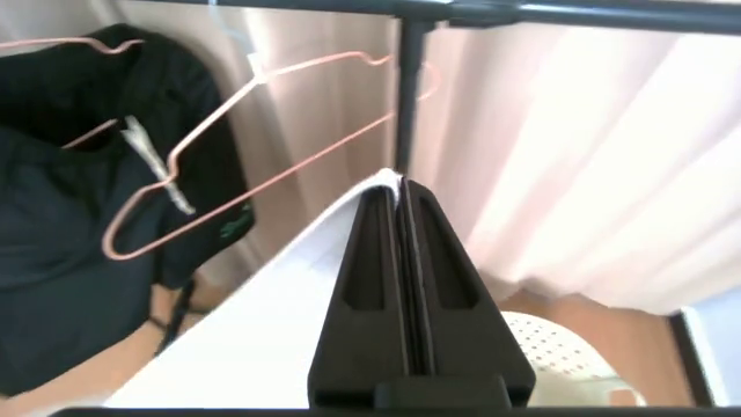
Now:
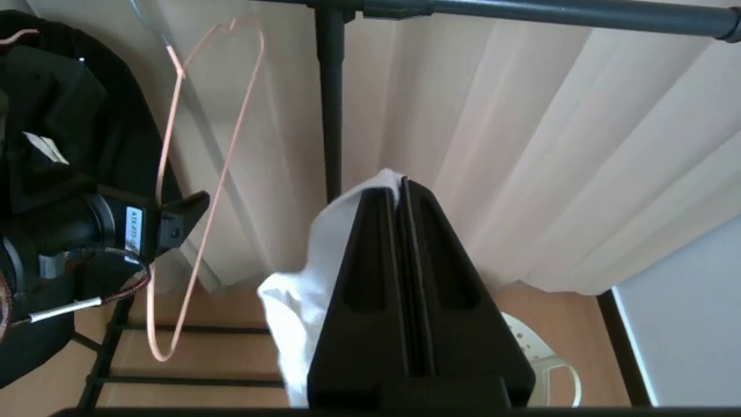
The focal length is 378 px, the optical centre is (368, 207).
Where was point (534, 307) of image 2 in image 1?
[592, 322]
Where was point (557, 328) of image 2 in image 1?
[618, 346]
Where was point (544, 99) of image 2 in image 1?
[619, 104]
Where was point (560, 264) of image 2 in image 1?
[625, 279]
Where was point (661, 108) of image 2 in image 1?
out of view
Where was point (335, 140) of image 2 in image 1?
[406, 145]
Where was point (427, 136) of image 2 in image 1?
[490, 140]
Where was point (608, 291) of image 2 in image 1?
[678, 311]
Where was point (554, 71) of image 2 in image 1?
[631, 75]
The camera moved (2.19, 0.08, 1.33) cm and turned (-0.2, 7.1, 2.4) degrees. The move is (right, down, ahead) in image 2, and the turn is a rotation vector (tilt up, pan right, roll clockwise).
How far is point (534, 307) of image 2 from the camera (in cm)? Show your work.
In image 1: (592, 322)
Lens distortion: small
Without the rotation = (592, 322) rotated by (0.2, -7.1, -2.4) degrees = (537, 306)
Parallax in x = 537 - 534 = 3 px, too small to triangulate
Depth ≈ 140.7 cm
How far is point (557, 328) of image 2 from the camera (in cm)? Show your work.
In image 1: (618, 346)
Lens distortion: small
Without the rotation = (618, 346) rotated by (0.2, -7.1, -2.4) degrees = (560, 326)
Parallax in x = 560 - 557 = 3 px, too small to triangulate
Depth ≈ 136.5 cm
